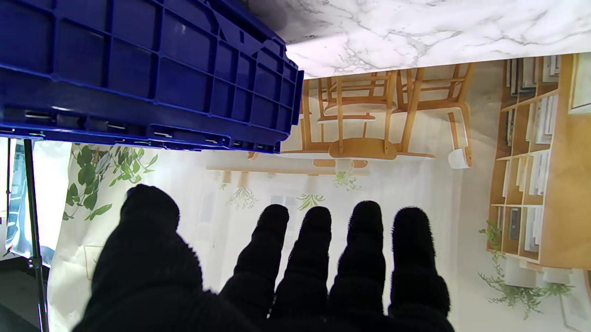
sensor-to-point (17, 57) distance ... 108 mm
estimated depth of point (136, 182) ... 803 mm
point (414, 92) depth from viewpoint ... 633 mm
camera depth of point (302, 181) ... 711 mm
